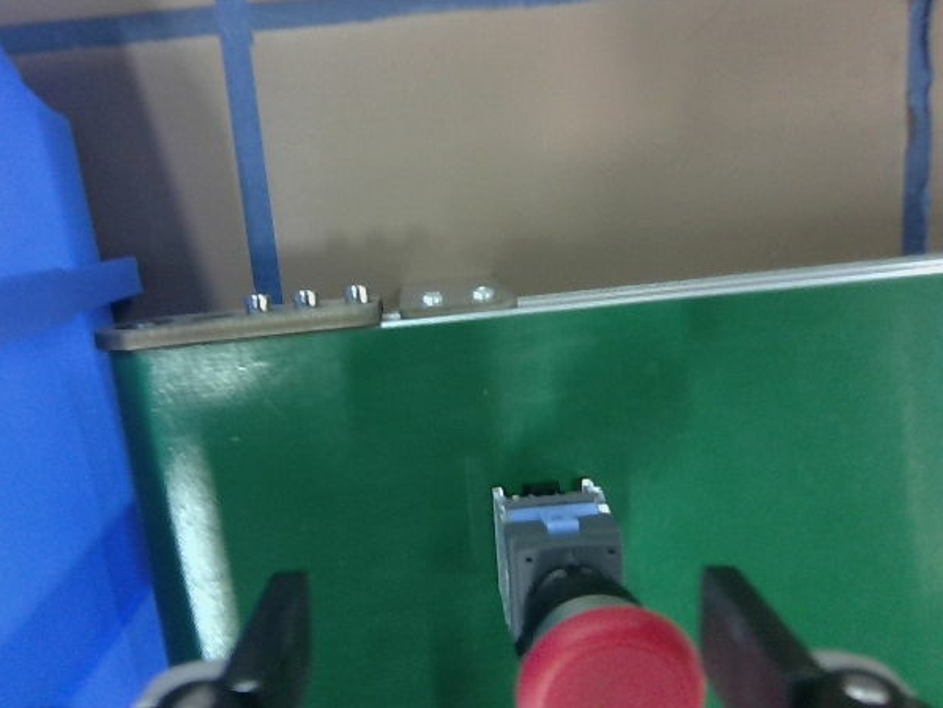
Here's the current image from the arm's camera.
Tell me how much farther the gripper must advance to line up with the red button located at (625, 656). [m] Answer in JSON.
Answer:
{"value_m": 0.009}
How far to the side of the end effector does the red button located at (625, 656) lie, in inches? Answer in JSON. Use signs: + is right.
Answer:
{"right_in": 1.2}
